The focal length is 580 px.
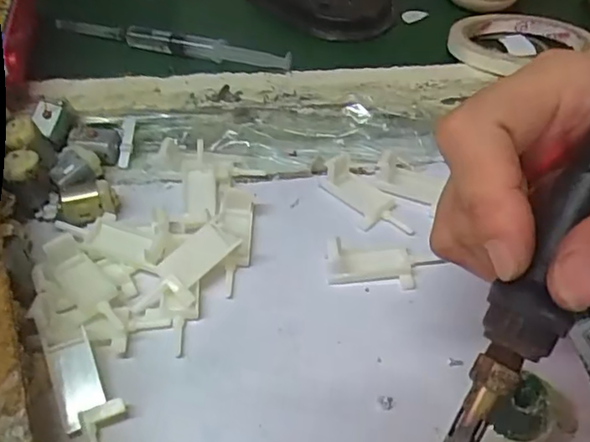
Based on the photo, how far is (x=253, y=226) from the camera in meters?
0.309

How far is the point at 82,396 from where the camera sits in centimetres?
23.6

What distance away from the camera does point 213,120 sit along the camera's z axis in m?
0.345

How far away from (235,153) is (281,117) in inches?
1.38

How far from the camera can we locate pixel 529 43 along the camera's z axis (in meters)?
0.425

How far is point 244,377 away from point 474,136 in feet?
0.489

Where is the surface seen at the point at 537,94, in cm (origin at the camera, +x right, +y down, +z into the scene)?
(6.8, -3.5, 16.3)

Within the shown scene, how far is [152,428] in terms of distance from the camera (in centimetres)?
23.7

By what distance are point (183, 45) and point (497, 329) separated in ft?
1.021

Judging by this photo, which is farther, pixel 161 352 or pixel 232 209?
pixel 232 209

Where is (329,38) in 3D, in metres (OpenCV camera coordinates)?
(0.025, -0.133, 0.425)

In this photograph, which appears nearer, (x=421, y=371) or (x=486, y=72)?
(x=421, y=371)

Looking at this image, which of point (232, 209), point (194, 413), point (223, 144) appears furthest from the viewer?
point (223, 144)

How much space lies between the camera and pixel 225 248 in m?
0.278

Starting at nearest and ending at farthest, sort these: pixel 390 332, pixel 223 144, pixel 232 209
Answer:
pixel 390 332, pixel 232 209, pixel 223 144

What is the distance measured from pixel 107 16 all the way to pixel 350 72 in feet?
0.904

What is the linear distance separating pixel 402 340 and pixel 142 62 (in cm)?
26.5

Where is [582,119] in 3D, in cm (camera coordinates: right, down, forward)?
(8.5, -3.0, 17.2)

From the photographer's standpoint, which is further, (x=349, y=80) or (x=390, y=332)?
(x=349, y=80)

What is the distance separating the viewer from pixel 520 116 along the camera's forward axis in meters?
0.161

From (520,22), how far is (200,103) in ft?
0.825

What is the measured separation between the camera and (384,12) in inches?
17.30

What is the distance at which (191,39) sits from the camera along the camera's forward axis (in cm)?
39.9
